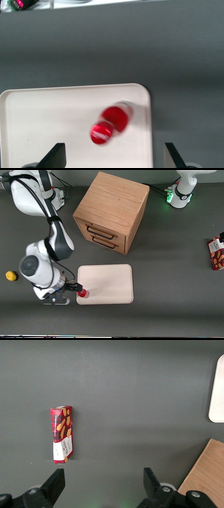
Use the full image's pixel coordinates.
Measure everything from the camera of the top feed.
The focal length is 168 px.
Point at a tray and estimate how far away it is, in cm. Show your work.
Position in the image: (39, 123)
Edges: (0, 143), (151, 137)
Apparent size = sqrt((151 - 0)**2 + (143 - 137)**2) = 151 px
Actual size ~ 38.2 cm
Distance from the camera = focal length * actual size / apparent size = 168 * 38.2 / 151 = 42.5 cm
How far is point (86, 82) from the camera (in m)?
0.397
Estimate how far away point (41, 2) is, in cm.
47.1
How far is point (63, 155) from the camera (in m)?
0.139
